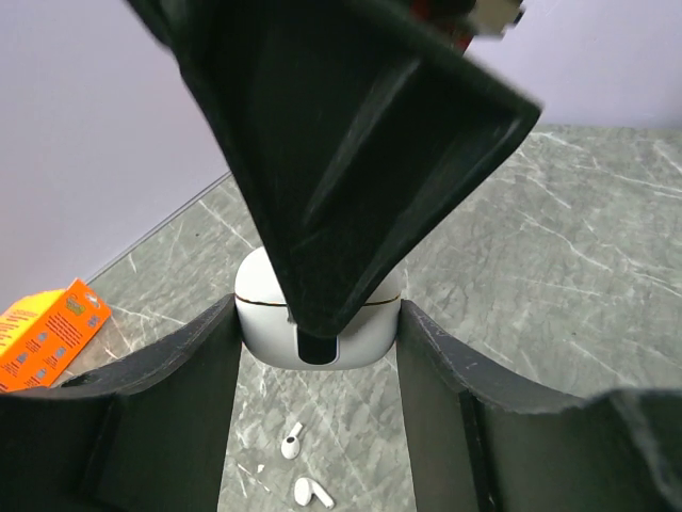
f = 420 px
- real distance the point at (x=464, y=469) to the point at (x=95, y=435): 5.6 centimetres.
- the point at (x=491, y=152) to the point at (x=339, y=271) dist: 4.6 centimetres.
- the point at (x=364, y=139) observed depth: 8.2 centimetres.
- the point at (x=95, y=435) depth (from camera): 5.7 centimetres.
